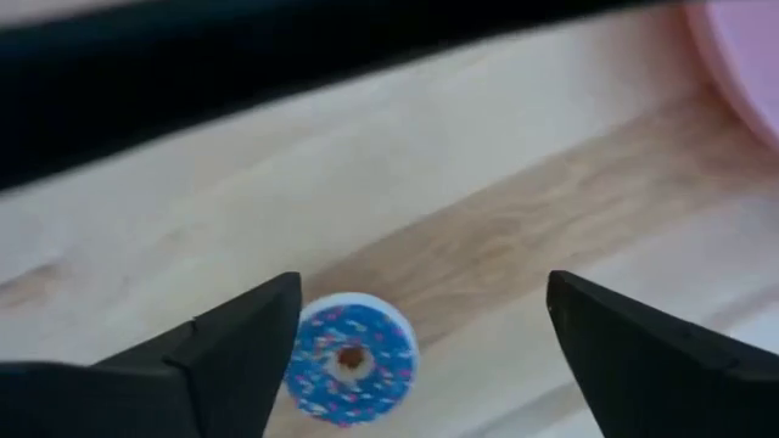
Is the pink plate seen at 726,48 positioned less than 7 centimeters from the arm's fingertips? No.
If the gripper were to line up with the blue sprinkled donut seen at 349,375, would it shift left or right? Left.
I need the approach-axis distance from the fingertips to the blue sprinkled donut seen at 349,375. Roughly 0.8 inches.
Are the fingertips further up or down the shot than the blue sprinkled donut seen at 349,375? Up.
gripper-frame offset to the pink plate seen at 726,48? 3.6 inches to the right / 2.6 inches up / 1.4 inches forward.
